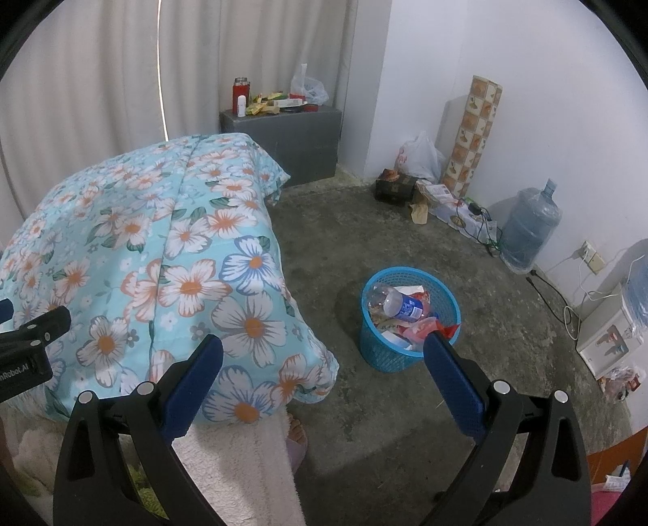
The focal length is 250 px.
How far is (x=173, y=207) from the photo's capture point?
287 mm

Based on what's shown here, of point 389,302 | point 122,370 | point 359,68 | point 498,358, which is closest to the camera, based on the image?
point 122,370

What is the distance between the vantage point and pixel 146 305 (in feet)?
0.597

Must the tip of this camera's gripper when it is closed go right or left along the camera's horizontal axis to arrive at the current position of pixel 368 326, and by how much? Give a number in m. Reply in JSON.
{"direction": "right", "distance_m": 0.100}

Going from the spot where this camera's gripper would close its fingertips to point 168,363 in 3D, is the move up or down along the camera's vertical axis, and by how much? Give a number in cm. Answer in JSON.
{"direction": "down", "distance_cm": 3.6}

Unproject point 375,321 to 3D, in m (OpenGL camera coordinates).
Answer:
(0.128, -0.126, -0.569)

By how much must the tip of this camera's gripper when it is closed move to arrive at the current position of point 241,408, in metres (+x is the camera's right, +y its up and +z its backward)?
(-0.059, -0.066, -0.026)

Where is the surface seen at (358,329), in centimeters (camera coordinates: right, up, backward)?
(11.5, -18.7, -73.8)

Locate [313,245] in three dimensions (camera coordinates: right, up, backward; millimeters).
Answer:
(-28, 88, -977)

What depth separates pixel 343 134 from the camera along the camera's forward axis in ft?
4.348

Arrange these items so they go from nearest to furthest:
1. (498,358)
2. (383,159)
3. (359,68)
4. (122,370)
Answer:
(122,370) < (498,358) < (359,68) < (383,159)

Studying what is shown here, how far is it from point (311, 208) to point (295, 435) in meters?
0.941

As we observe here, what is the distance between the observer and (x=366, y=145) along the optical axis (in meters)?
1.210

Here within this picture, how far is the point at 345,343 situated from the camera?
704mm

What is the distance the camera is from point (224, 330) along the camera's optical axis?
182 millimetres

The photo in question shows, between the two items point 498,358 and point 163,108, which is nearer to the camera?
point 498,358

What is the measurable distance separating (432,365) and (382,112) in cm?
131.4

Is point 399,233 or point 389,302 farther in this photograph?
point 399,233

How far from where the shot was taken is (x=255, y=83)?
103.5 cm

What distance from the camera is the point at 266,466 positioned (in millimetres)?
158

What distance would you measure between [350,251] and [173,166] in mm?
725

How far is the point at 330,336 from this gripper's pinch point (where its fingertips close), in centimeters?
61.1

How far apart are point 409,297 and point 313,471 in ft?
1.589

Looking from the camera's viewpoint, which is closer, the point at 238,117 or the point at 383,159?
the point at 238,117

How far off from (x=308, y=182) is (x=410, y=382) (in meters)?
1.095

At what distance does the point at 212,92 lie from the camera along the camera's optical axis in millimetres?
879

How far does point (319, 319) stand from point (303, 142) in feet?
2.783
